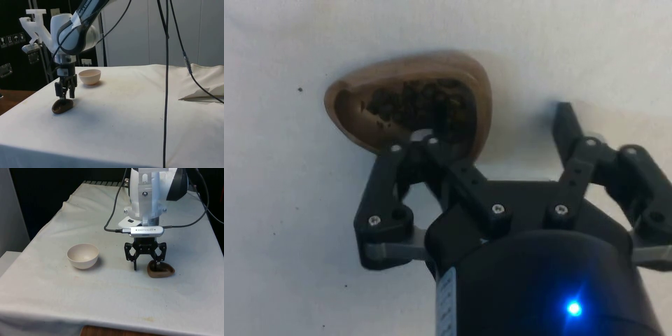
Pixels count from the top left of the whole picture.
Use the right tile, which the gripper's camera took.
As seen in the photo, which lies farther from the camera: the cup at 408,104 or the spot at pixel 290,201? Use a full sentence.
Between the spot at pixel 290,201 and the cup at 408,104, the one that lies farther from the camera is the spot at pixel 290,201.

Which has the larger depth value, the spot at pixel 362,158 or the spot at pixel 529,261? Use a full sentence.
Of the spot at pixel 362,158 and the spot at pixel 529,261, the more distant from the viewpoint is the spot at pixel 362,158.

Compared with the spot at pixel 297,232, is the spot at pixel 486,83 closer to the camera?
yes

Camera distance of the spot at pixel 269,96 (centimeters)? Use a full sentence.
From where the picture was taken, the spot at pixel 269,96 is about 26.1 cm away.

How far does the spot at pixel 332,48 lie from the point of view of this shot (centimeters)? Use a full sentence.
The spot at pixel 332,48 has a depth from the camera of 24.0 cm.

